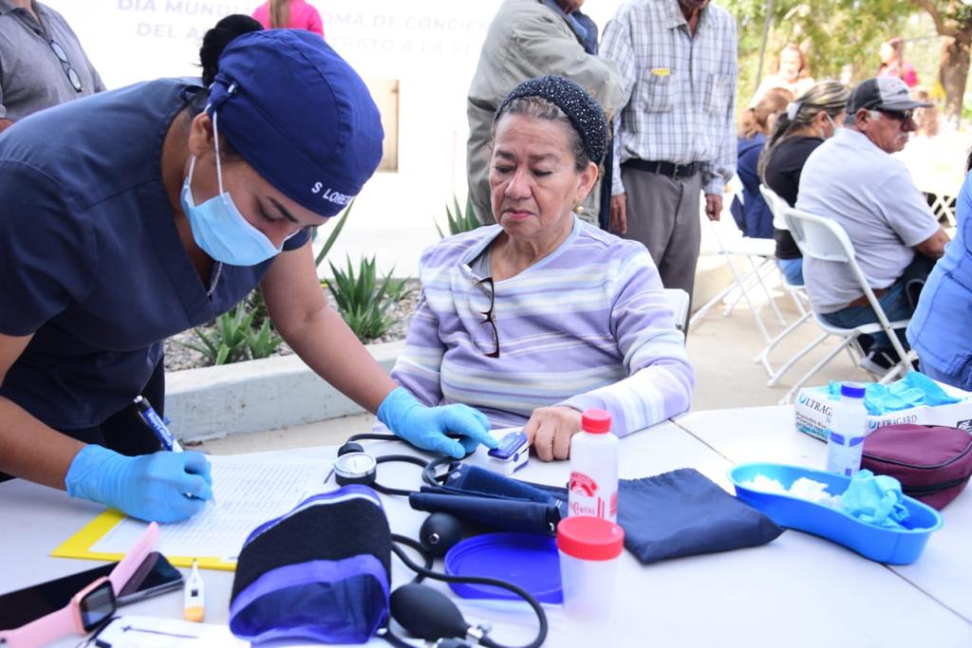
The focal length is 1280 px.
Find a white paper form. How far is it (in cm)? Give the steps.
Location: (230, 508)
Endpoints: (93, 550), (328, 462)
Span in pixels = sqrt((328 - 93)^2 + (550 - 462)^2) = 251 px
Actual span ≈ 26.8 cm
Distance = focal length * actual span / span in pixels = 1280 * 26.8 / 251 = 136.7 cm
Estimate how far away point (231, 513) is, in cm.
134.9
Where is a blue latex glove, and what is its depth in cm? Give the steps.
Location: (142, 482)
Endpoints: (68, 474), (212, 490)
Span in pixels = sqrt((212 - 68)^2 + (490 - 474)^2) = 145 px
Actual span ≈ 15.0 cm
Distance = focal length * actual span / span in pixels = 1280 * 15.0 / 145 = 132.4 cm
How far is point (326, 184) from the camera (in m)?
1.346
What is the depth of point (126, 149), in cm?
137.3
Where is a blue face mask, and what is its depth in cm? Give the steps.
Location: (225, 224)
Endpoints: (190, 161), (248, 265)
Span in pixels = sqrt((248 - 190)^2 + (265 - 161)^2) = 119 px
Actual span ≈ 12.8 cm
Distance = focal length * actual span / span in pixels = 1280 * 12.8 / 119 = 137.7 cm
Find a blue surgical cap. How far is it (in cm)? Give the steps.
Location: (297, 117)
Endpoints: (235, 39), (358, 191)
Span in pixels = sqrt((358 - 235)^2 + (191 - 39)^2) = 196 px
Actual span ≈ 20.0 cm
Distance = focal length * actual span / span in pixels = 1280 * 20.0 / 196 = 130.6 cm
